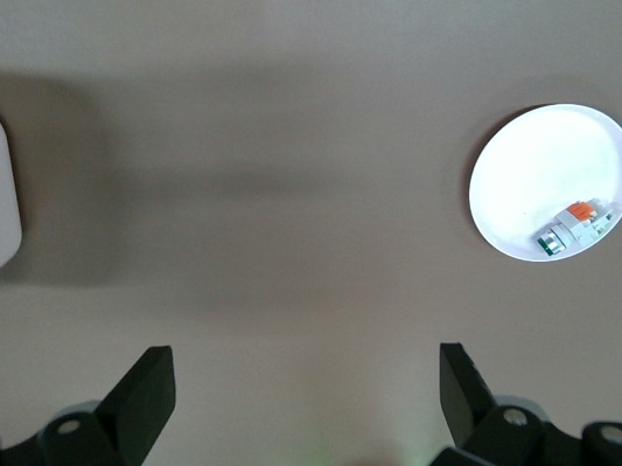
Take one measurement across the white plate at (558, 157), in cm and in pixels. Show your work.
Physical size: about 18.7 cm
Edges: (491, 244), (614, 121)
Size in the image = sqrt((614 - 491)^2 + (244 - 121)^2) = 174 px
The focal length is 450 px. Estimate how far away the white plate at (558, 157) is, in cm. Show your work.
Distance from the camera = focal length * physical size / size in the image = 450 * 18.7 / 174 = 48.4 cm
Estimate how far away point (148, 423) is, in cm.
12.9
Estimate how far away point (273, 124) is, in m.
0.49
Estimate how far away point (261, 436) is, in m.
0.64
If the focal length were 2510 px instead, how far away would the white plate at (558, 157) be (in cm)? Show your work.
Distance from the camera = focal length * physical size / size in the image = 2510 * 18.7 / 174 = 269.8 cm
